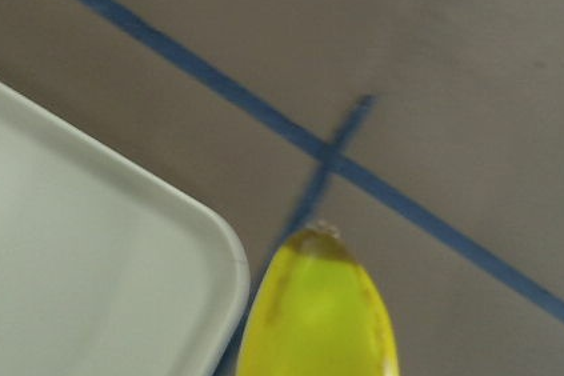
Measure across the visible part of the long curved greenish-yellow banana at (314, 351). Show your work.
True size ≈ 3.5 cm
Opposite edges: (240, 351), (395, 351)
Size in the image = 395 - 240 = 155 px
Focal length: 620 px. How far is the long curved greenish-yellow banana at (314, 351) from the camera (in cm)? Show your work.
Distance from the camera = focal length × true size / size in the image = 620 × 3.5 / 155 = 14.0 cm
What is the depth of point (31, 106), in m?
0.263
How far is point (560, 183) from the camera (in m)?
0.340
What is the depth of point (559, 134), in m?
0.341
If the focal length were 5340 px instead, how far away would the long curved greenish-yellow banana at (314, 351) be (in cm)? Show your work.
Distance from the camera = focal length × true size / size in the image = 5340 × 3.5 / 155 = 120.6 cm
